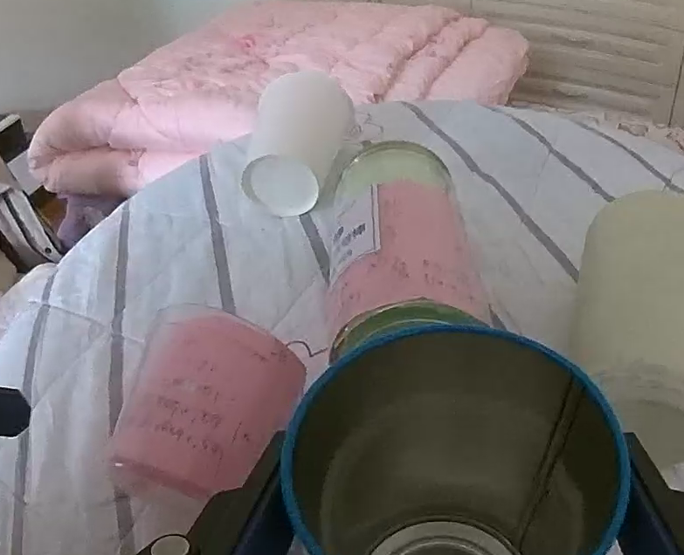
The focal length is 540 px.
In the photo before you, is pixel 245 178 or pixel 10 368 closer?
pixel 10 368

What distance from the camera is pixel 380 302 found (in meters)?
0.194

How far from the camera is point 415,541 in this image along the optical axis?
0.139 m

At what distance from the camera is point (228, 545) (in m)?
0.079

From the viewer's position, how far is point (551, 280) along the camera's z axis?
277 mm

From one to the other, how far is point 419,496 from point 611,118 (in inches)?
60.94

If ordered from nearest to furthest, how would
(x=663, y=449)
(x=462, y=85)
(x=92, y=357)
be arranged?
(x=663, y=449) < (x=92, y=357) < (x=462, y=85)

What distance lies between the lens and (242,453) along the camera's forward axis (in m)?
0.180

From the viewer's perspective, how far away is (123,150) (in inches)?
41.81

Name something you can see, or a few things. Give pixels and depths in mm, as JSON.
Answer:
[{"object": "blue metal can-like cup", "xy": [452, 493], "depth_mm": 135}]

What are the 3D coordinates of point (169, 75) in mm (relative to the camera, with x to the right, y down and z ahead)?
(-414, -462, 1147)

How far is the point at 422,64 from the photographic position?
3.747 feet

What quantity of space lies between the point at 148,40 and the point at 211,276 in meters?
2.848

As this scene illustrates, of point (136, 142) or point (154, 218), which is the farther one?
point (136, 142)

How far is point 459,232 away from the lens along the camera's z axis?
23.7 centimetres

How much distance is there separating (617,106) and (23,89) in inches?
102.83

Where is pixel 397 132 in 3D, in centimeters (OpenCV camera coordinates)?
(4.2, -11.9, 43.0)

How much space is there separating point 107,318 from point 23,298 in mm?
573
